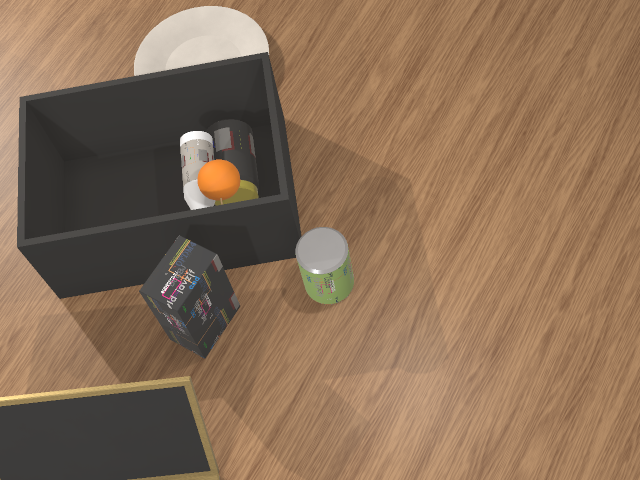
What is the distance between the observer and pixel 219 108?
1542mm

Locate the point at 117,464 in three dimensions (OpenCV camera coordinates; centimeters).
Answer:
(-27.0, 30.0, 130.4)

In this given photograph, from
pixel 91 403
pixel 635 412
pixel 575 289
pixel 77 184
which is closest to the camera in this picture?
pixel 91 403

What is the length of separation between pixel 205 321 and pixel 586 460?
546 millimetres

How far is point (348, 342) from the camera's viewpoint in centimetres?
140.4

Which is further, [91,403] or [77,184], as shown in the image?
[77,184]

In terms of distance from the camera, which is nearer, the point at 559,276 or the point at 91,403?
the point at 91,403

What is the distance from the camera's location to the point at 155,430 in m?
1.265

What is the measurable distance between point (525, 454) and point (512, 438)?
2.7cm

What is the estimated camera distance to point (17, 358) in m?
1.452

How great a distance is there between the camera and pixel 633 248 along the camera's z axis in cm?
142.4

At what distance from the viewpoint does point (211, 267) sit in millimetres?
1304

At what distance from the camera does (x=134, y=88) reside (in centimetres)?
147.1

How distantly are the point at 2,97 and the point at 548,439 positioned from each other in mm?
1070

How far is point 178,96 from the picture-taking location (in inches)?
59.13

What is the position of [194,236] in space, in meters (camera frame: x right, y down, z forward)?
(-0.178, -0.005, 1.382)

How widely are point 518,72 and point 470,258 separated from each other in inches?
13.80
